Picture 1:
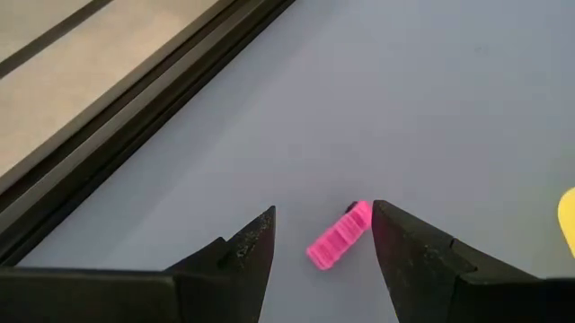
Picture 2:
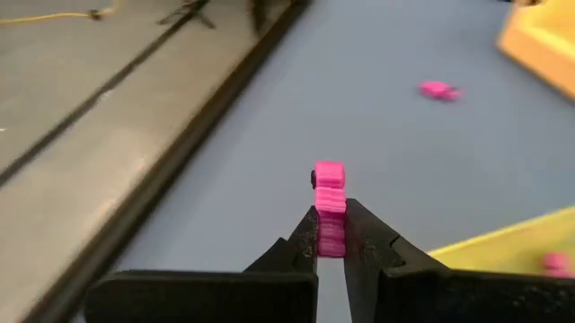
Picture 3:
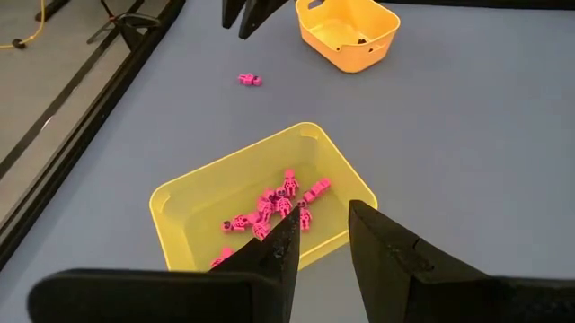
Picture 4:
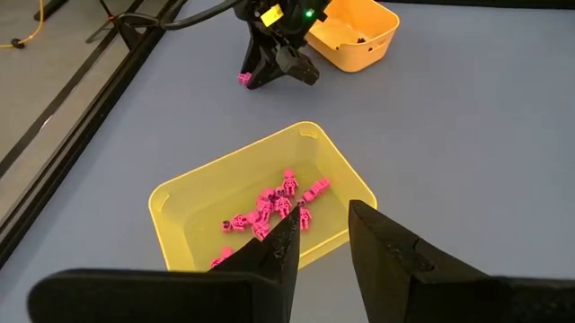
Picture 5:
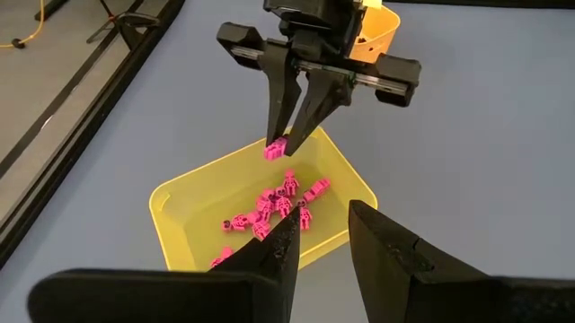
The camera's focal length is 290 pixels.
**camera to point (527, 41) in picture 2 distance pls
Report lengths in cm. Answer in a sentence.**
It's 32.1 centimetres away.

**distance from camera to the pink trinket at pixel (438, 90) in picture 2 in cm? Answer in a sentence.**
I'd estimate 30.5 centimetres.

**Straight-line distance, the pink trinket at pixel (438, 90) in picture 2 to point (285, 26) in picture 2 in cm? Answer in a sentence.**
That's roughly 20.7 centimetres.

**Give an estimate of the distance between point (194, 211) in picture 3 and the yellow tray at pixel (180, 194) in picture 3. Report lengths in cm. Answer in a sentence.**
It's about 3.8 centimetres.

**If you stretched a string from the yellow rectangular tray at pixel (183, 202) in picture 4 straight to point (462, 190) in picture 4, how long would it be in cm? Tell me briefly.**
Around 31.2 centimetres.

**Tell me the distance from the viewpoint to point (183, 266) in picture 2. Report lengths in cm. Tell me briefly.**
Around 20.8 centimetres.

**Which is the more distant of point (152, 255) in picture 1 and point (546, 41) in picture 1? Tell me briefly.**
Point (546, 41) in picture 1, by depth.

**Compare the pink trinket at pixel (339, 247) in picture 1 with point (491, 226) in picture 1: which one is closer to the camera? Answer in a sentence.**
That's the pink trinket at pixel (339, 247) in picture 1.

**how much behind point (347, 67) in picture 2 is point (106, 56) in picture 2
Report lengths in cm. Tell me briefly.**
142.9 centimetres more distance.

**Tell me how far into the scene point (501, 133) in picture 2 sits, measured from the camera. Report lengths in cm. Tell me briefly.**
Looks like 28.1 centimetres.

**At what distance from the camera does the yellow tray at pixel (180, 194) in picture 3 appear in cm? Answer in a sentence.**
The depth is 29.8 centimetres.

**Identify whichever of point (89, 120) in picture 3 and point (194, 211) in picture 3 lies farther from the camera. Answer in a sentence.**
Point (89, 120) in picture 3 is the more distant one.

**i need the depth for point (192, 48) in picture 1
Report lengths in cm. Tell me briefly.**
About 15.0 centimetres.

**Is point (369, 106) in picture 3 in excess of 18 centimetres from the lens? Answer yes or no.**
Yes.

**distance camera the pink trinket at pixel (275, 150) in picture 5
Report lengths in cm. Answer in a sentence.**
I'd say 25.4 centimetres.

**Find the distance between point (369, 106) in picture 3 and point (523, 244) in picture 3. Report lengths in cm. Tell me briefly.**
Somewhere around 23.7 centimetres.

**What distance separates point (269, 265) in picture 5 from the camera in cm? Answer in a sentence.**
The camera is 6.1 centimetres from point (269, 265) in picture 5.

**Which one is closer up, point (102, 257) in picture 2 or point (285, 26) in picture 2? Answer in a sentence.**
It looks like point (102, 257) in picture 2 is nearer.

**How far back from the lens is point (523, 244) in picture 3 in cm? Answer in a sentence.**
The depth is 29.6 centimetres.

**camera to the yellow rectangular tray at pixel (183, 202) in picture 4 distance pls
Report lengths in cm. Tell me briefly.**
Roughly 31.1 centimetres.

